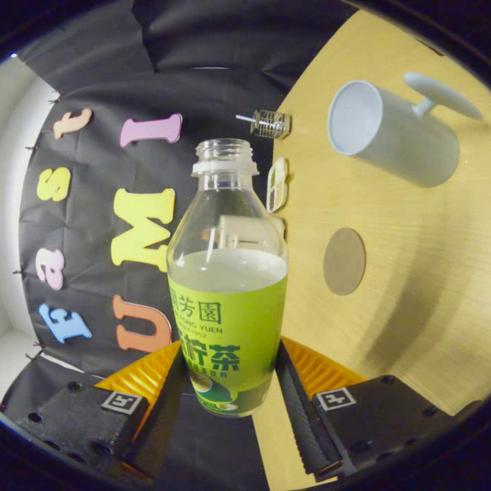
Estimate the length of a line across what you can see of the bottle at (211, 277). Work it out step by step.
Physical size ≈ 5.5 cm
Opposite edges: (168, 277), (286, 277)
Apparent size = 286 - 168 = 118 px
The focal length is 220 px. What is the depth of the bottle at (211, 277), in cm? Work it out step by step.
Depth = focal length * physical size / apparent size = 220 * 5.5 / 118 = 10.3 cm
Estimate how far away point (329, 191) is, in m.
0.383
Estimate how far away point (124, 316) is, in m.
0.885
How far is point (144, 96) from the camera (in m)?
0.689
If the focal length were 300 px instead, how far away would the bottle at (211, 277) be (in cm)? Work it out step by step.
Depth = focal length * physical size / apparent size = 300 * 5.5 / 118 = 14.0 cm
